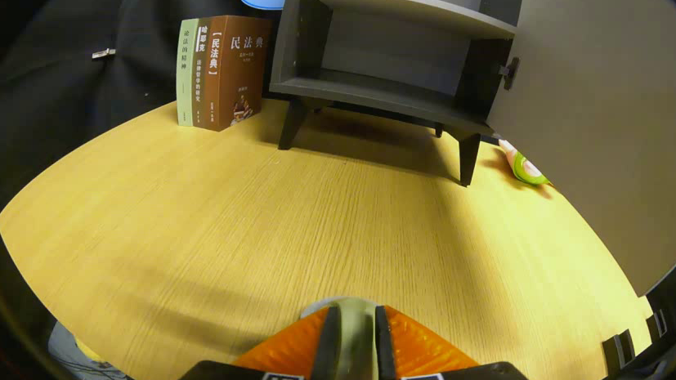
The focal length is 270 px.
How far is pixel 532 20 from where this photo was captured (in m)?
0.208

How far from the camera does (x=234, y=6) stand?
1.910ft

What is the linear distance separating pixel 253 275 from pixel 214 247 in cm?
5.6

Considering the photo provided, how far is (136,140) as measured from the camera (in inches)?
15.54

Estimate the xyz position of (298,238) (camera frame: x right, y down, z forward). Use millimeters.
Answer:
(-42, 58, 270)

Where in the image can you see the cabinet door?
(620, 110)

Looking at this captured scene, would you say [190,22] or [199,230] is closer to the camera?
[199,230]

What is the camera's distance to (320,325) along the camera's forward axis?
12.1 cm

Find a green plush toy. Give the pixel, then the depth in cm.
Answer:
(529, 172), 43.5 cm

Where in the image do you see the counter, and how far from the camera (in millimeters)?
[228, 217], 277 millimeters

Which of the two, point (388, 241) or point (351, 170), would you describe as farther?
point (351, 170)

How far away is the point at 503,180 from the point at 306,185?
40.7 centimetres

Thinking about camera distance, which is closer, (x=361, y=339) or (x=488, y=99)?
(x=361, y=339)

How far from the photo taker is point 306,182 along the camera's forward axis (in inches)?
14.09

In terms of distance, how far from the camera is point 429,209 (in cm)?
34.5

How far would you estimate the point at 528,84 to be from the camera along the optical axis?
9.49 inches

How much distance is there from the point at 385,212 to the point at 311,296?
0.524 ft

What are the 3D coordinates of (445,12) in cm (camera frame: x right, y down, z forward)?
(15.8, -30.9, 28.6)

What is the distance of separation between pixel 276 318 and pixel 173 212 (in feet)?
0.615

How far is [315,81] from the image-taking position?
40.2 cm
